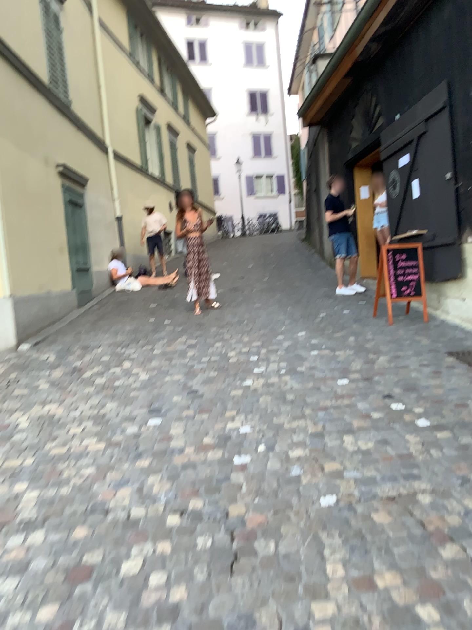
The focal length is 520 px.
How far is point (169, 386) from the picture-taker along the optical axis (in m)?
4.47

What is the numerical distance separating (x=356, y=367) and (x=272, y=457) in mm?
1858

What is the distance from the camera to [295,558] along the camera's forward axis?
215cm

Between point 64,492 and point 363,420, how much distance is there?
75.8 inches

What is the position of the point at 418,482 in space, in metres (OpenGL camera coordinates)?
(0.93, -0.89, -2.67)

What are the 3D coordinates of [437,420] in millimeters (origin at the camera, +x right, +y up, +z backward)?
(1324, -736, -3412)

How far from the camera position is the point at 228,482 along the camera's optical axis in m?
2.81

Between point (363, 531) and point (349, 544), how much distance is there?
0.11 m

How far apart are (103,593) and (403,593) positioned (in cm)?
113

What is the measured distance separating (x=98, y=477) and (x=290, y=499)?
1110 mm

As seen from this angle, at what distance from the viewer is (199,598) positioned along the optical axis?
6.42ft

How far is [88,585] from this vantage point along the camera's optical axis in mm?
2072

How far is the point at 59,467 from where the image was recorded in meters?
3.12

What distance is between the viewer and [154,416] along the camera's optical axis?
12.5ft

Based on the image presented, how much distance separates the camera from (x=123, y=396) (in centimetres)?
429

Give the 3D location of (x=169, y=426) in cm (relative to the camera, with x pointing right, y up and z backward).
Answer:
(-45, -82, -363)

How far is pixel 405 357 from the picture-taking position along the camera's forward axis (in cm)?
484
